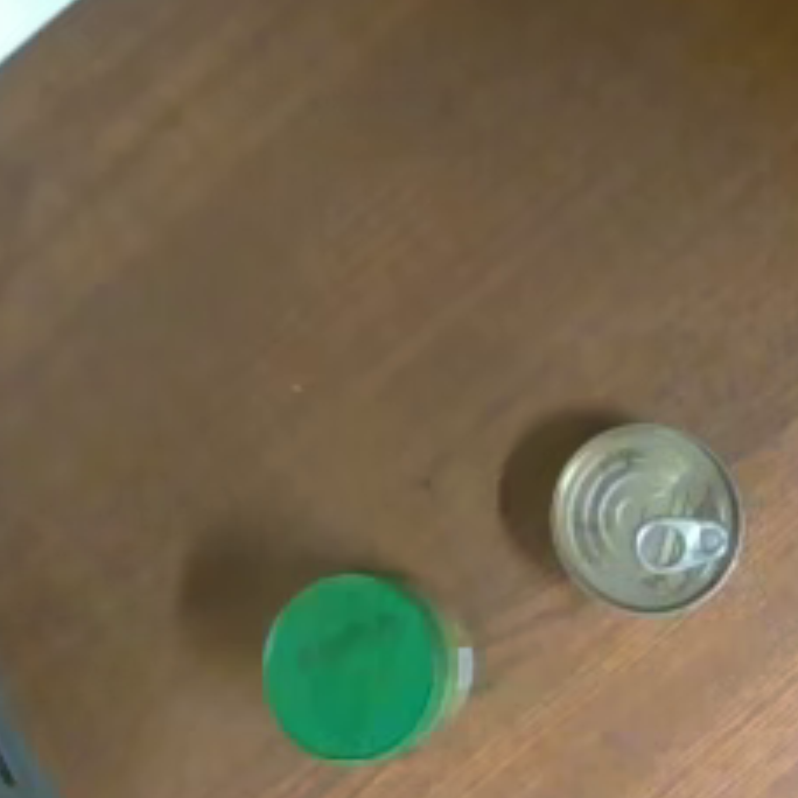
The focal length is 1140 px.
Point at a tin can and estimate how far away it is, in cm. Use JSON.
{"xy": [645, 512], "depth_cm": 45.8}
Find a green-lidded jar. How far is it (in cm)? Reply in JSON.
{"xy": [358, 670], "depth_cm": 41.3}
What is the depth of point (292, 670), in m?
0.42
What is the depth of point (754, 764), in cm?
44.9
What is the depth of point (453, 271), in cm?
54.1
